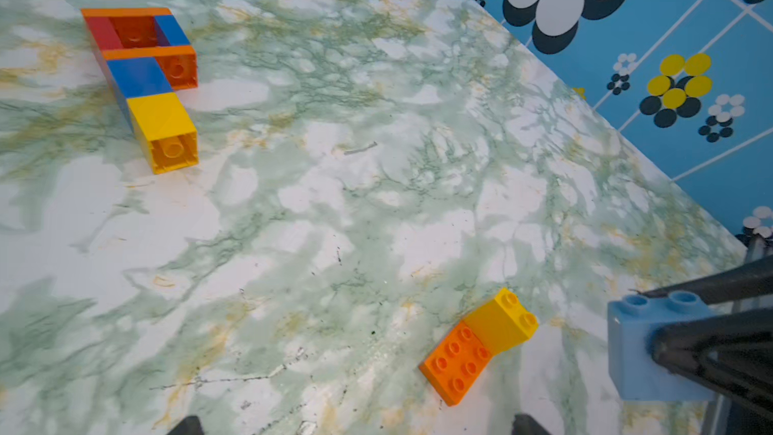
| finger-to-yellow brick at (502, 324) gap | 17 centimeters |
| the pale blue brick at (644, 350) horizontal side vs hand | right |
| end effector to the pale blue brick at (644, 350) axial | 5 centimeters |
